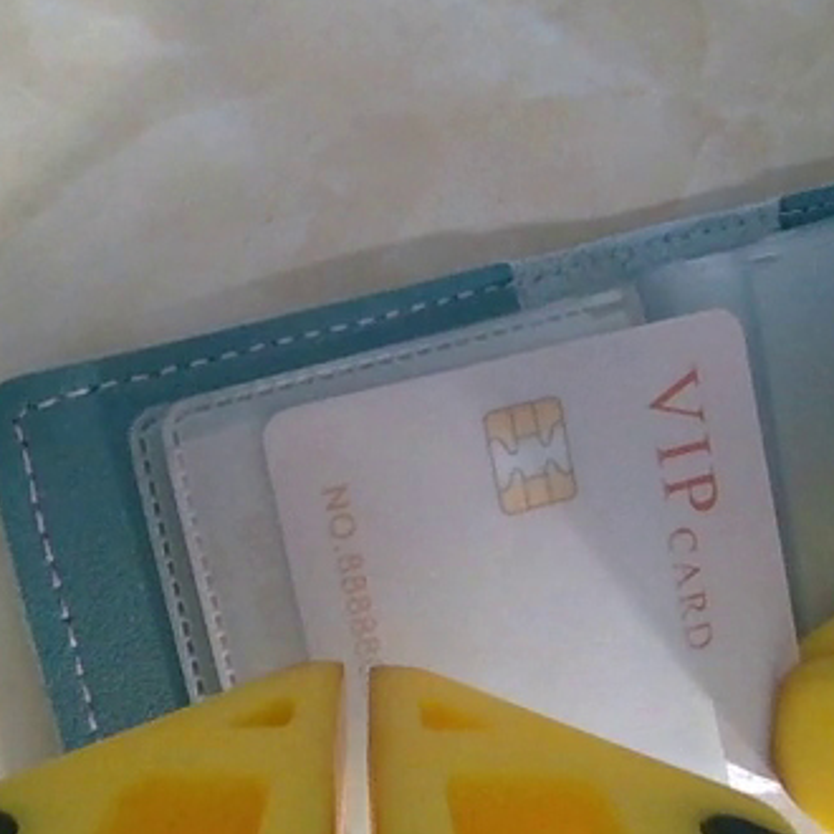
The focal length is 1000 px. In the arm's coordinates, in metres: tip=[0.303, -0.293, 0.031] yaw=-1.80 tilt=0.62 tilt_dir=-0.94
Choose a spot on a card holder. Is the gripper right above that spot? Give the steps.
Card holder: pixel (77, 499)
Going straight down, the gripper lands at: (292, 664)
Offset right in the image ≈ -0.023 m
Offset up in the image ≈ 0.020 m
Image right, in the arm's axes = (cos(yaw), sin(yaw)) = (cos(-1.80), sin(-1.80)) = (-0.227, -0.974)
Image up, in the arm's axes = (-sin(yaw), cos(yaw)) = (0.974, -0.227)
Move = offset right * image right + offset up * image up = -0.023 * (-0.227, -0.974) + 0.020 * (0.974, -0.227) = (0.025, 0.018) m
New position = tip + move = (0.303, -0.293) + (0.025, 0.018) = (0.328, -0.275) m
Length of the move = sqrt(0.025^2 + 0.018^2) = 0.031 m
Lined up (within 0.02 m)? 0.031 >= 0.02, so no
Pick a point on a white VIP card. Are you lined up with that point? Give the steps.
White VIP card: pixel (569, 547)
Going straight down, the gripper lands at: (292, 664)
Offset right in the image ≈ 0.024 m
Offset up in the image ≈ 0.014 m
Image right, in the arm's axes = (cos(yaw), sin(yaw)) = (cos(-1.80), sin(-1.80)) = (-0.227, -0.974)
Image up, in the arm's axes = (-sin(yaw), cos(yaw)) = (0.974, -0.227)
Move = offset right * image right + offset up * image up = 0.024 * (-0.227, -0.974) + 0.014 * (0.974, -0.227) = (0.008, -0.027) m
New position = tip + move = (0.303, -0.293) + (0.008, -0.027) = (0.311, -0.320) m
Length of the move = sqrt(0.008^2 + (-0.027)^2) = 0.028 m
Lined up (within 0.02 m)? 0.028 >= 0.02, so no
